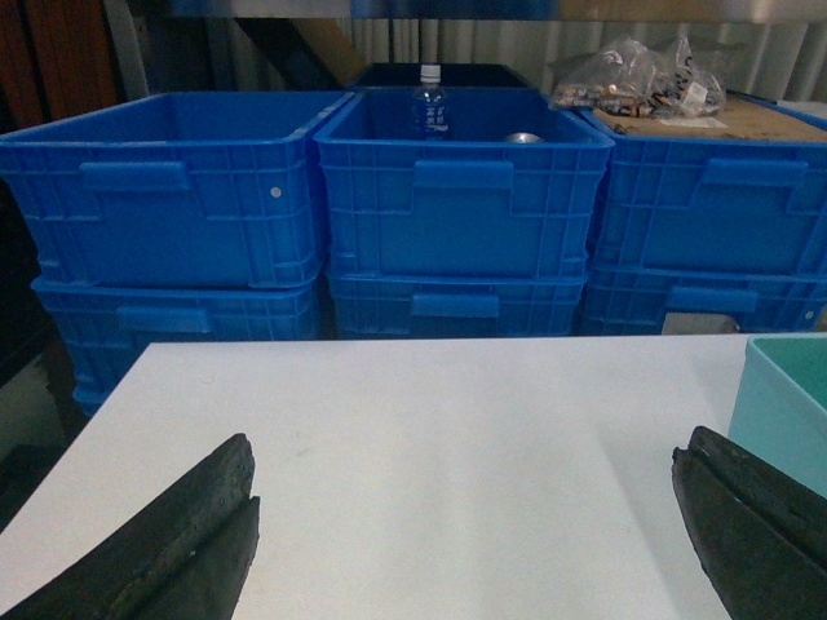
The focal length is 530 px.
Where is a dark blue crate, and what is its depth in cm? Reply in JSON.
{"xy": [685, 203], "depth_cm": 60.6}
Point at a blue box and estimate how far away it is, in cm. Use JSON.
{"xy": [472, 206], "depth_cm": 57.2}
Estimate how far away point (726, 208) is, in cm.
60.6
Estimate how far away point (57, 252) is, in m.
0.559
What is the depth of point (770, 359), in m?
0.408
